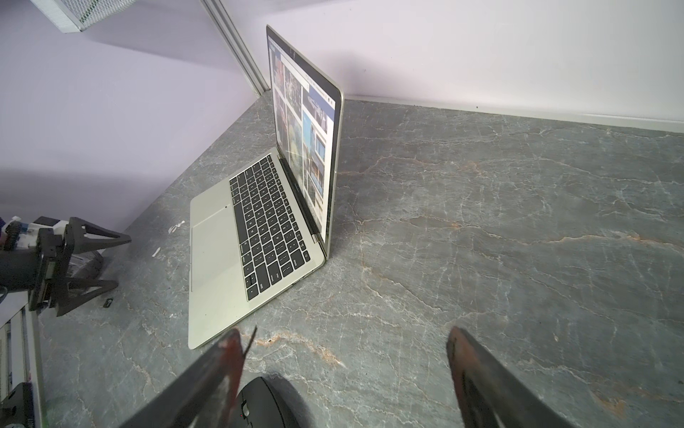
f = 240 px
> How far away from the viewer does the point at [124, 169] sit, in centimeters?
That's 56.9 cm.
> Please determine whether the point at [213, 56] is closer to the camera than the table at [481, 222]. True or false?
False
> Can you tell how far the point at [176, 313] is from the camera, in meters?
Around 0.375 m.
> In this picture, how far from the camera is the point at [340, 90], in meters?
Roughly 0.196 m.
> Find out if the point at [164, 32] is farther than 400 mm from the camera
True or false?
True
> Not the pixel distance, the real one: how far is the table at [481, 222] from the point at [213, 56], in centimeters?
The distance is about 74.6 cm.
